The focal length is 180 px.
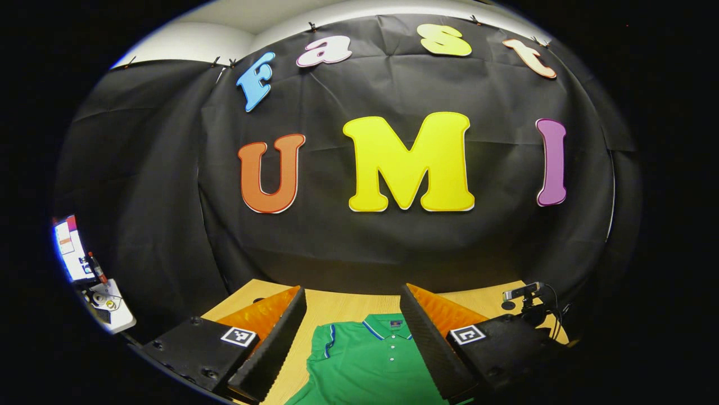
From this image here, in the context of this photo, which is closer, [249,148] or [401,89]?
[401,89]

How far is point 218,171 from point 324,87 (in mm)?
552

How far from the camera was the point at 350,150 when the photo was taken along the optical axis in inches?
18.10

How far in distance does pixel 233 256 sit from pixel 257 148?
52.9 centimetres

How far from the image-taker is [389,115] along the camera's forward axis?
0.42 m

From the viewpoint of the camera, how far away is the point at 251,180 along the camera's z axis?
1.785 feet

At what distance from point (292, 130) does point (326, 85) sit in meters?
0.20

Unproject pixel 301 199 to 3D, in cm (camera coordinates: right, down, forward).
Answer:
(-17.1, -0.9, 50.8)

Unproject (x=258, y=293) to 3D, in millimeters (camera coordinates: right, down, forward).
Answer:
(-357, 363, 487)

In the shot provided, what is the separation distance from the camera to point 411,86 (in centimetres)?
39.2

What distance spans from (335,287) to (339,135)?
1.784ft

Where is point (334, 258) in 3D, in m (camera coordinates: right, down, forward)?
(-0.077, 0.194, 0.521)

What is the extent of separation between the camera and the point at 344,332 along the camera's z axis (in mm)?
334

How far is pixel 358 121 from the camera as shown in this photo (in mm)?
439

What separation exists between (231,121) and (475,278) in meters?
1.15

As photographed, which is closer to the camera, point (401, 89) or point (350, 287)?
point (401, 89)

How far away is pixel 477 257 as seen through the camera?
439mm

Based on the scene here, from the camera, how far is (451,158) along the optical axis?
0.41m

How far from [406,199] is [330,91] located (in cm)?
43.3

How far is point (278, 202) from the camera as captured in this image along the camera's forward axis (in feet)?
1.73
